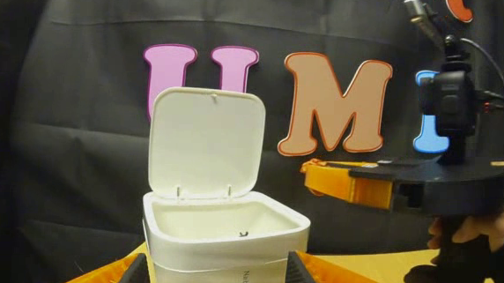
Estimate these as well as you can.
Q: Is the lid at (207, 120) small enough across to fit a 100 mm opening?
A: no
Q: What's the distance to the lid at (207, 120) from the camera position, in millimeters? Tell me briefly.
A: The camera is separated from the lid at (207, 120) by 437 mm.
